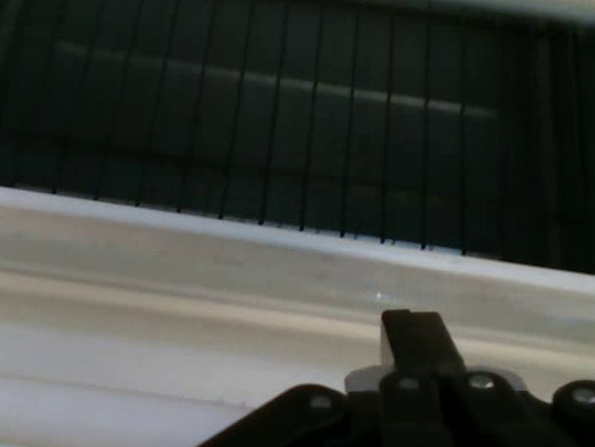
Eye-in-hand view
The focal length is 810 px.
**Length of the straight line joining pixel (38, 126) and pixel (397, 214)? In cm, please. Reply in plain English.**
The distance is about 24.0 cm.

**distance from pixel (189, 144) to pixel (146, 113)? In cm, please. Reply in plain English.**
Around 3.7 cm.

**At what distance from the camera does the rack at (280, 125) appear? In cm, please. Reply in plain English.**
55.0 cm, roughly.

**How far away does pixel (397, 214) sit from the point where this was shot? In cm, please. Reply in plain English.**
About 52.9 cm.

**How far away from the viewer does pixel (501, 100) sit? In cm, please. Reply in plain English.**
57.6 cm, roughly.

**So how far away from us is pixel (38, 126) in this picture? In cm, please. Reply in plain English.**
About 52.3 cm.

